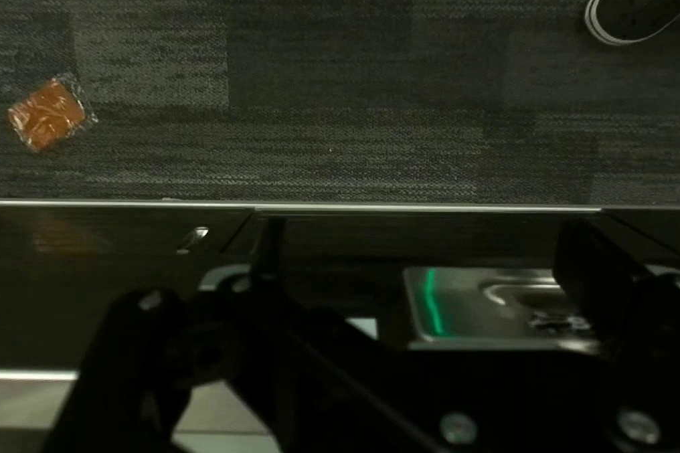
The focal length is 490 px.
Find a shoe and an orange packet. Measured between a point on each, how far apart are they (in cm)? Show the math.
Shoe: pixel (637, 5), depth ≈ 82.8 cm
Orange packet: pixel (48, 112), depth ≈ 99.2 cm
Offset across the image ≈ 109.7 cm
Depth offset = 99.2 - 82.8 = 16.4 cm
Distance = √(offset across the image² + depth offset²) = √(109.7² + 16.4²) = 110.9 cm
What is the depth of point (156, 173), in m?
1.006
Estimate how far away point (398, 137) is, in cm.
95.9
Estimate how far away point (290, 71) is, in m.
0.945
